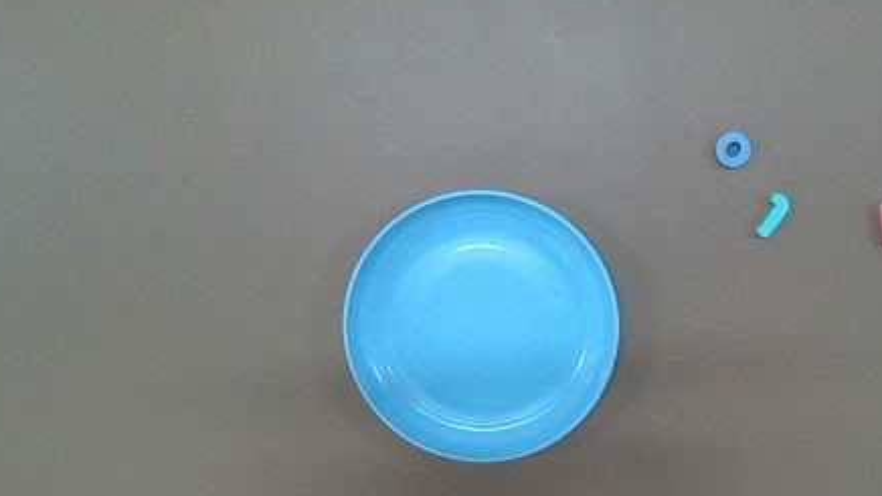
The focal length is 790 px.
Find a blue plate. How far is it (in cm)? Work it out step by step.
Location: (478, 316)
Edges: (344, 326), (618, 326)
Apparent size = 618 − 344 = 274 px
Actual size ≈ 19.7 cm
Depth = focal length × actual size ÷ apparent size = 790 × 19.7 ÷ 274 = 56.8 cm
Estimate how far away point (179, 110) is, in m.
0.564
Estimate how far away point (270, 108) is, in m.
0.564
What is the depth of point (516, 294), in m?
0.579
